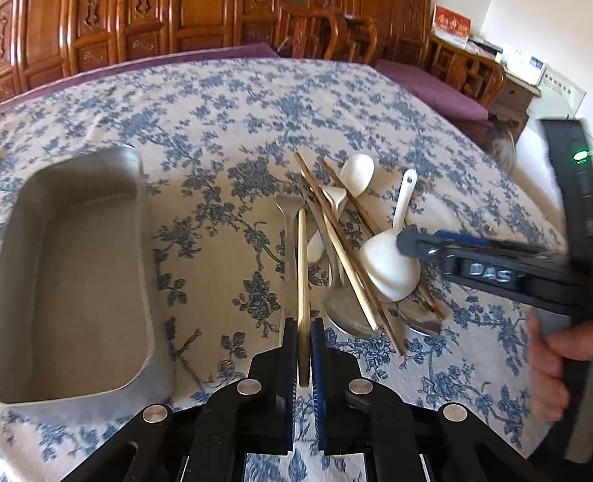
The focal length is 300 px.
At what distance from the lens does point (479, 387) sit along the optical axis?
0.592 feet

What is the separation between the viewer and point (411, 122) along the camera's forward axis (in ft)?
1.559

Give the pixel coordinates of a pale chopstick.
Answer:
(302, 272)

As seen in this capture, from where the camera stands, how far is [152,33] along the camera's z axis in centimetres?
91.0

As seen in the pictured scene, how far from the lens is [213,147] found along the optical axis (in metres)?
0.333

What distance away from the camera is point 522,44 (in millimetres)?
1132

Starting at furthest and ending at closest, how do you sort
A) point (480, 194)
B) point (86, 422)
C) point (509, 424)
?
point (480, 194) → point (509, 424) → point (86, 422)

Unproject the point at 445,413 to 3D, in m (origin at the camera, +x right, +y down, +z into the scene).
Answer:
(0.037, 0.043, 0.061)

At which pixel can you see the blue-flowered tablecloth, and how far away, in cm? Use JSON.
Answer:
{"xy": [226, 124], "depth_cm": 37.1}

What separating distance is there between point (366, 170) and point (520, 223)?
0.772ft

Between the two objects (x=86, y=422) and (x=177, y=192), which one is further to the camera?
(x=177, y=192)

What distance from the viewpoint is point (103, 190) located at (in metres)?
0.243

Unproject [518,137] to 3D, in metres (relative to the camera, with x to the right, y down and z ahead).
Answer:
(1.353, -0.653, 1.409)

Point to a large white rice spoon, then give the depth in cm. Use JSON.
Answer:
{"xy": [391, 261], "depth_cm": 22.4}

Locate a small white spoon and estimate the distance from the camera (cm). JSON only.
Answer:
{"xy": [356, 170], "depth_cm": 31.5}

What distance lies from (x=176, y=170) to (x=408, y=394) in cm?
29.5

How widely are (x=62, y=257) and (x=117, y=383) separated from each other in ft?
0.421

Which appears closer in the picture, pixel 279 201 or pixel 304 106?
pixel 279 201

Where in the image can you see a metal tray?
(4, 272)

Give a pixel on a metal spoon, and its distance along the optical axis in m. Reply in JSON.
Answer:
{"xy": [345, 311], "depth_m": 0.200}

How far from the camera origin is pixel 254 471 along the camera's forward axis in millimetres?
134

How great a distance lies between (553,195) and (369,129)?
1.610m

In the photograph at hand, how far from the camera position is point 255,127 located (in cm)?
37.4
